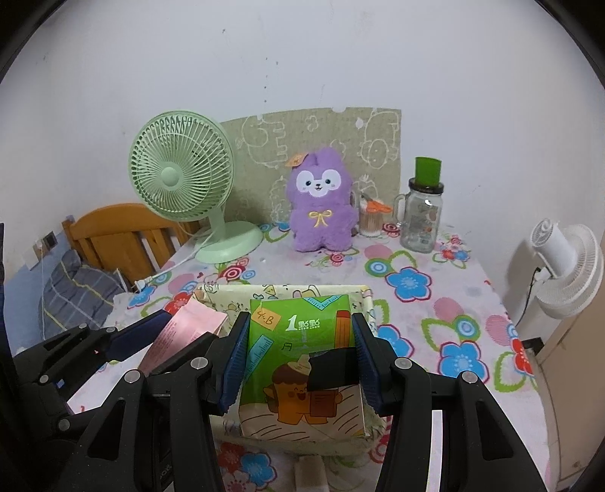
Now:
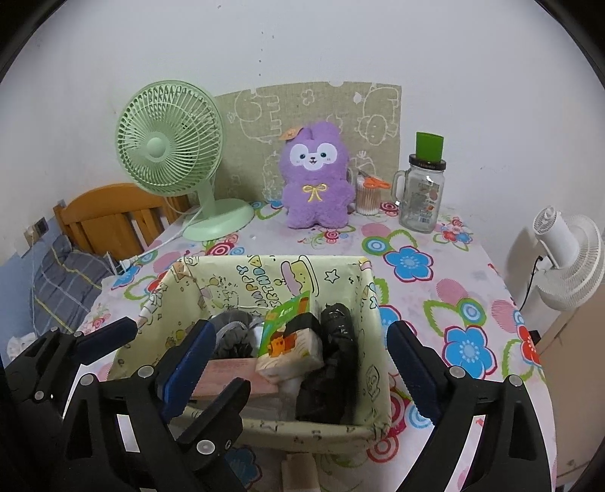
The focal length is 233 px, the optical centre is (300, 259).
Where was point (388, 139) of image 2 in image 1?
[389, 163]
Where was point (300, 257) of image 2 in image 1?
[309, 287]
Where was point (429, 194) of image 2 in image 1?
[429, 215]
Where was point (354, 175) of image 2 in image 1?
[357, 198]
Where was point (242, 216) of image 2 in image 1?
[251, 239]
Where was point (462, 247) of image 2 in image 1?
[459, 265]
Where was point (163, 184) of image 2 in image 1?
[177, 211]
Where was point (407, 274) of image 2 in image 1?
[407, 294]
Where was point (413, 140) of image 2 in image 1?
[413, 165]
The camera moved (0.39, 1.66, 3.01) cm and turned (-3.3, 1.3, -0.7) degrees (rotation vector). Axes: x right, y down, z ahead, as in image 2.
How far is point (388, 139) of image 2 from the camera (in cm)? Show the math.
Match in image 1: (389, 163)
Lens distortion: too large to triangulate
Depth by eye ≈ 43.6 cm
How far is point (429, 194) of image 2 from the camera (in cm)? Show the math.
Match in image 1: (429, 215)
Lens distortion: too large to triangulate
Depth by eye ≈ 35.7 cm
